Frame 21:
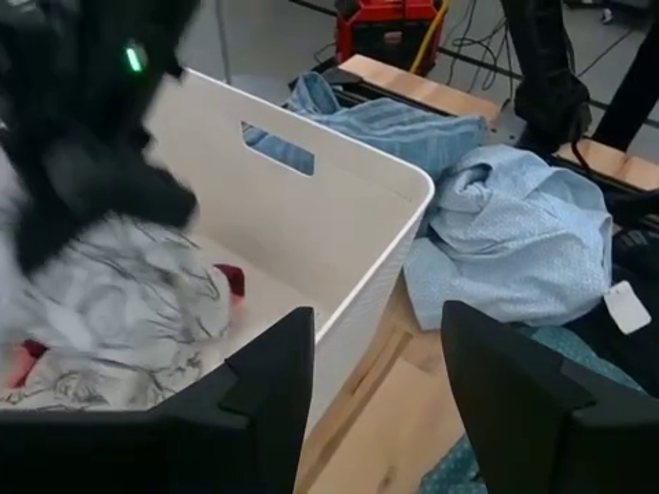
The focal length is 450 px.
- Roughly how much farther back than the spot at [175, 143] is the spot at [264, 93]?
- 192.3 cm.
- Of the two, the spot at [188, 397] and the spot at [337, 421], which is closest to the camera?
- The spot at [188, 397].
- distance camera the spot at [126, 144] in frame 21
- 23.3 cm.
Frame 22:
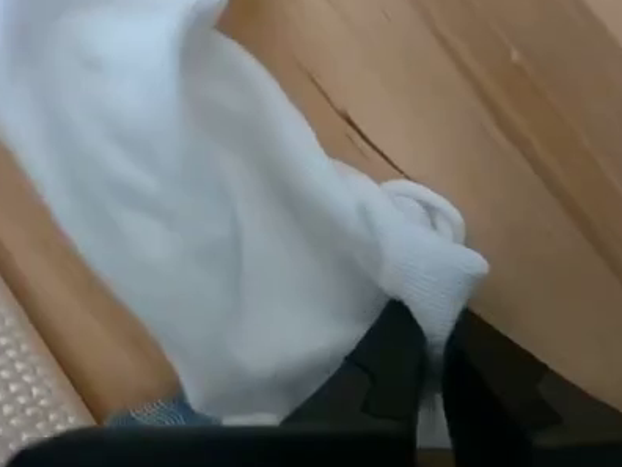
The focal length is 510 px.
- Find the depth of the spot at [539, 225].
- 9.2 cm.
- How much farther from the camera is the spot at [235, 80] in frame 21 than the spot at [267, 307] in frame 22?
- 235.8 cm.
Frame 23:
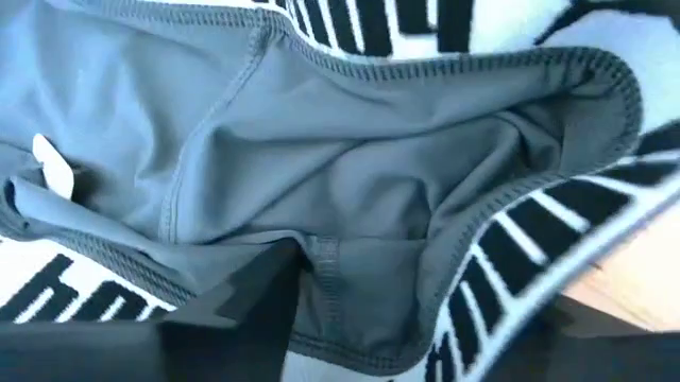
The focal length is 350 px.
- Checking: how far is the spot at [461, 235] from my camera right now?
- 9.4 cm.
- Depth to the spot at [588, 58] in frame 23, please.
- 9.1 cm.
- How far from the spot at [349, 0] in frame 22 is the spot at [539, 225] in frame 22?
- 5.5 cm.
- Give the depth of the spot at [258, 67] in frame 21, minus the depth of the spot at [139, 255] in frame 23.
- 247.4 cm.
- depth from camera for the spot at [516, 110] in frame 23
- 10.1 cm.
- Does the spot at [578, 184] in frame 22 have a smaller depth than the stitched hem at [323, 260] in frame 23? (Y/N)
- Y.
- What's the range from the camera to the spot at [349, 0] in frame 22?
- 9.2 cm.
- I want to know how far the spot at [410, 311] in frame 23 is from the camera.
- 10.7 cm.
